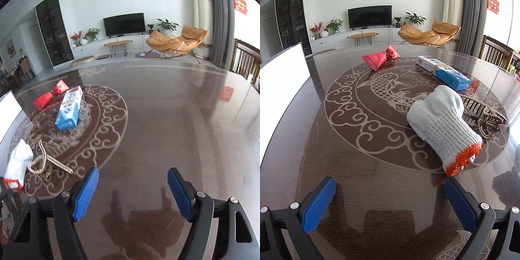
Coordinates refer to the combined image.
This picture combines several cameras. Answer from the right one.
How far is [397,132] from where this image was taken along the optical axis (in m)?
0.148

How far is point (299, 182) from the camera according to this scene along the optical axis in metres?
0.105

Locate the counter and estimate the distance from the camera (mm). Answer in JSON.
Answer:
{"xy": [372, 184], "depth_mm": 109}

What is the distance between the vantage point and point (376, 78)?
0.235 meters

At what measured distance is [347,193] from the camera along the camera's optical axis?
4.04 inches

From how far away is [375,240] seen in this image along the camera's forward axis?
0.250 ft

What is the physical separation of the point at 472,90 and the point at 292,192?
344 mm

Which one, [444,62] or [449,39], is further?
[449,39]

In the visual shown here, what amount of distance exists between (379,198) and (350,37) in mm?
2721

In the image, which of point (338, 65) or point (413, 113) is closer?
point (413, 113)

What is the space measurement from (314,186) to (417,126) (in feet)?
0.405

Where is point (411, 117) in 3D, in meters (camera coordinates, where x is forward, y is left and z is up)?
(0.137, -0.023, 0.014)

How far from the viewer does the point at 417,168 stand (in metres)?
0.120

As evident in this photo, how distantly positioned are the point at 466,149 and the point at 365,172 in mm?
93

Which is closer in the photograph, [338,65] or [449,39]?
[338,65]

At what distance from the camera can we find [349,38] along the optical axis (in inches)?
82.52

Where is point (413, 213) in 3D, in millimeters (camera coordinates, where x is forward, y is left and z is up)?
(92, -20, -71)

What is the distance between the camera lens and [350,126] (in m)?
0.154
